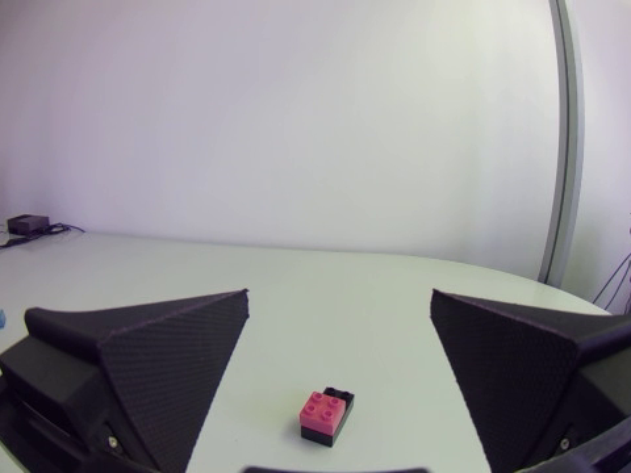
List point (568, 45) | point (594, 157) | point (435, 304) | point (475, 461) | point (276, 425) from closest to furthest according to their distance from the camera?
point (435, 304) < point (475, 461) < point (276, 425) < point (568, 45) < point (594, 157)

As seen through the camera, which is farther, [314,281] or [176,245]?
[176,245]

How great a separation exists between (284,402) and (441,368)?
7.76 inches

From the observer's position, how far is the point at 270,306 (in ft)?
1.616

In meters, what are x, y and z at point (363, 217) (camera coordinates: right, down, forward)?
(0.127, -0.050, 0.787)

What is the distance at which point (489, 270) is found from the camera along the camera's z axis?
2.146 feet

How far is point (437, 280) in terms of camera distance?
0.608m

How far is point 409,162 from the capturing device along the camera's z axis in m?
0.738

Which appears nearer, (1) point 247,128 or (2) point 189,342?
(2) point 189,342

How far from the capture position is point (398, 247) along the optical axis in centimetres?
80.3

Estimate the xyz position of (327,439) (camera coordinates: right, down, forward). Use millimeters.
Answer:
(7, 182, 223)

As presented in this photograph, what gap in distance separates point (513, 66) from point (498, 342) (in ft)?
3.058

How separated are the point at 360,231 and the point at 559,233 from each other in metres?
0.518

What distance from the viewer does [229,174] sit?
2.551 feet

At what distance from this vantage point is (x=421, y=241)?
2.606 feet

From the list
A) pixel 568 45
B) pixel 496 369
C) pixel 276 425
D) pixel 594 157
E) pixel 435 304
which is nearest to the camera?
pixel 496 369

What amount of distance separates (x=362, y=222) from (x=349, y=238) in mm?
56

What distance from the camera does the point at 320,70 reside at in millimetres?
686

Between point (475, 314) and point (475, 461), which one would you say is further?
point (475, 461)

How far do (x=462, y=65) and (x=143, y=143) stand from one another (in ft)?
3.105

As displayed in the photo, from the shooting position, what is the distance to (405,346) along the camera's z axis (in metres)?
0.386

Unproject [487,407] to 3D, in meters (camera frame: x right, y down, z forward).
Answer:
(0.048, 0.051, 0.066)

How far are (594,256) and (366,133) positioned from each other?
3.233 feet
